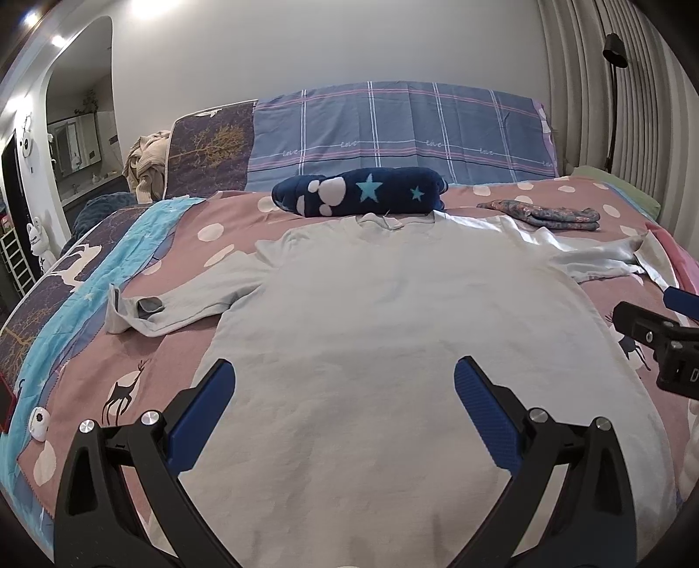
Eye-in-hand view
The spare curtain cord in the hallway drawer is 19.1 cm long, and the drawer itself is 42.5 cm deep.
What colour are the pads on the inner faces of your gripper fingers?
Dark blue.
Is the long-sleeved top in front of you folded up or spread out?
It is spread out flat on the bed.
What's the distance from my viewpoint to the spot at 302,131 in inches? Round it. Use a full sentence.
The picture puts the spot at 302,131 at a depth of 41 inches.
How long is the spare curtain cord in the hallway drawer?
The spare curtain cord is 19.1 cm long.
What distance is the spot at 285,185 from the camera at in inches? Round it. Tell me briefly.
The spot at 285,185 sits 23 inches from the camera.
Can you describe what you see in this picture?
A bed with patterned covers has a pale top laid on it, with a rolled star-patterned fabric item behind it and black gripper fingers in the foreground.
Compare the spot at 410,385 with the pale grey long-sleeved shirt at pixel 393,332: which one is closer to the camera? Use a full sentence.
The spot at 410,385 and the pale grey long-sleeved shirt at pixel 393,332 differ in depth, and the closer of them is the spot at 410,385.
